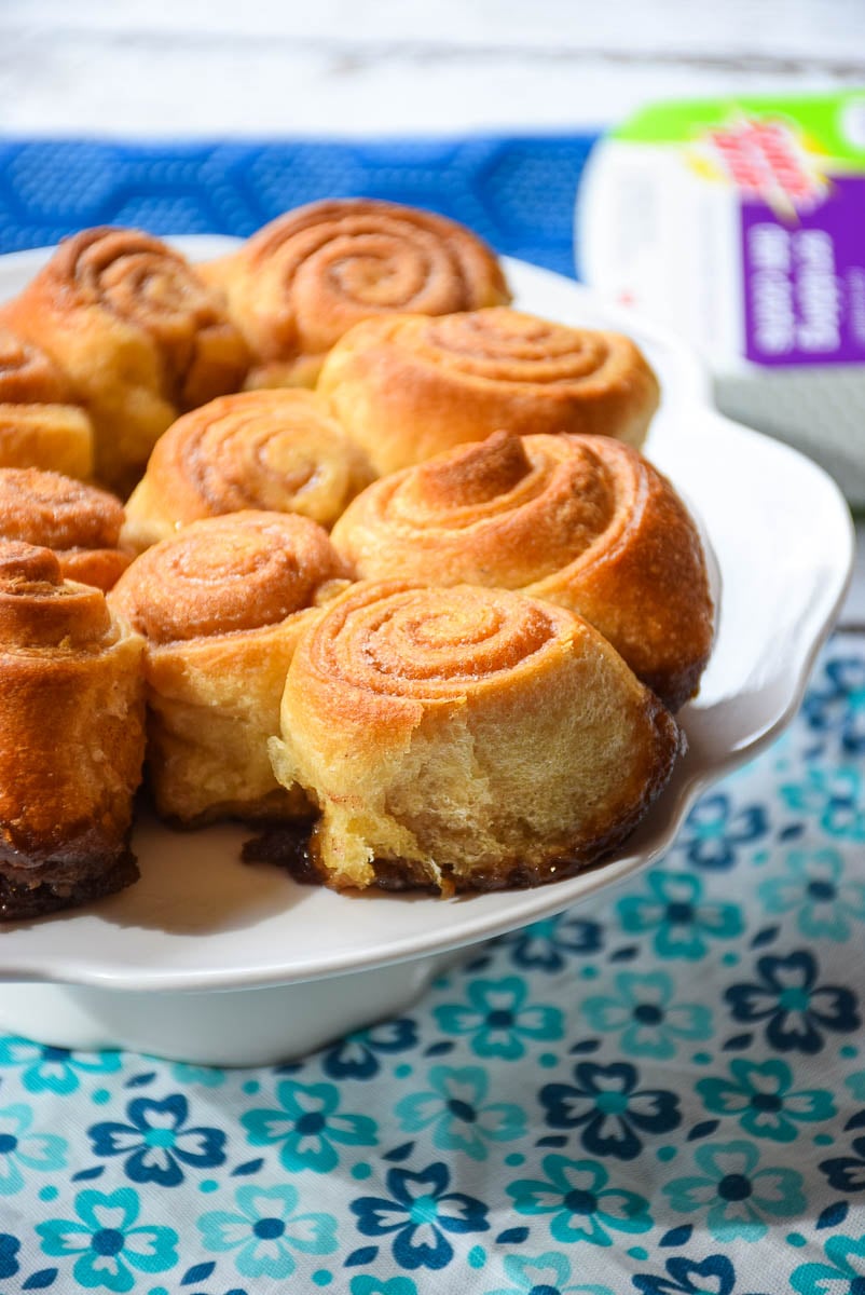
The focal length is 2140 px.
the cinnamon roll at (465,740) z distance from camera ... 14.8 inches
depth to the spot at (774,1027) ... 17.4 inches
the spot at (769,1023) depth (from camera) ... 17.4 inches
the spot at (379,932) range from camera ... 14.7 inches
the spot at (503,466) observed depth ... 16.5 inches
